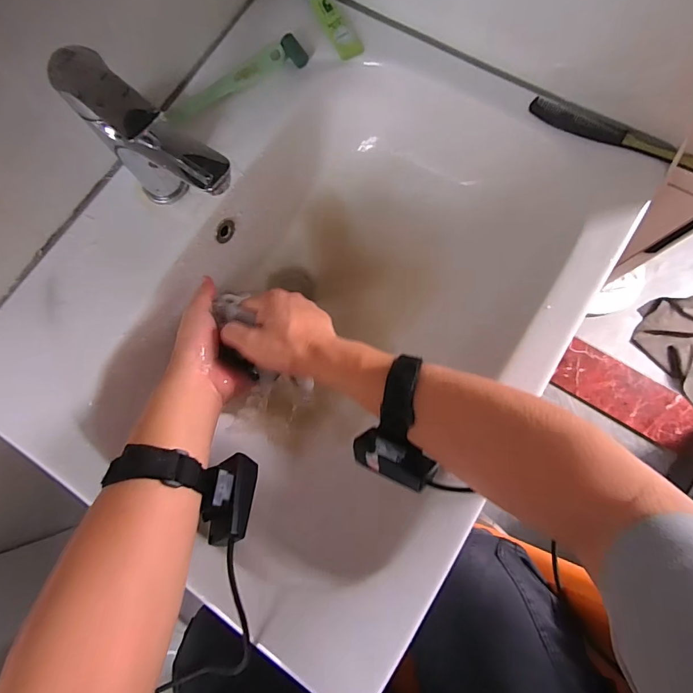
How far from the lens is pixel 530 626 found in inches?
13.79

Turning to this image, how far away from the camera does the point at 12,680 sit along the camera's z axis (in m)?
0.209

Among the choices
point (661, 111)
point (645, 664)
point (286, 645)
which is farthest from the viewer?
point (661, 111)

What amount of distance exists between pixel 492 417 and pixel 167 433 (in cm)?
24.6

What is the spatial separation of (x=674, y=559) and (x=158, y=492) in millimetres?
301

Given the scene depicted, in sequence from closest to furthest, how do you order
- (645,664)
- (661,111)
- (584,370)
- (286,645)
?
(645,664), (286,645), (661,111), (584,370)

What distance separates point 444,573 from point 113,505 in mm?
267

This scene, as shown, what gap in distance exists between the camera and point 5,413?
1.224 feet

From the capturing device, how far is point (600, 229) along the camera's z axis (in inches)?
15.63

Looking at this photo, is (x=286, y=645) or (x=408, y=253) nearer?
(x=286, y=645)

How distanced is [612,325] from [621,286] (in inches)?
4.45

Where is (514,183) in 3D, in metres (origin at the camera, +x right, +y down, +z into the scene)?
(0.186, -0.182, 0.442)

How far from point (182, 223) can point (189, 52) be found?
0.252 meters

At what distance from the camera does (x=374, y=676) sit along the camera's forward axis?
1.089 feet

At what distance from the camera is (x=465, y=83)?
1.429 feet

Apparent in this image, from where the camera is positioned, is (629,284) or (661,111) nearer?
(661,111)

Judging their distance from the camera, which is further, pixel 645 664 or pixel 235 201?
pixel 235 201

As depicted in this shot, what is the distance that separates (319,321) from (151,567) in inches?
9.30

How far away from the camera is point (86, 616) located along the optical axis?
0.742 feet

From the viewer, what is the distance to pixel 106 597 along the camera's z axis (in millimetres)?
234

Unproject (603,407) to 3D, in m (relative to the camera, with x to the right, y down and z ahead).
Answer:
(0.714, 0.168, 1.140)

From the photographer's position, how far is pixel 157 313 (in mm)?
419

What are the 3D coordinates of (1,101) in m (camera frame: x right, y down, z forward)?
(-0.344, -0.245, 0.381)
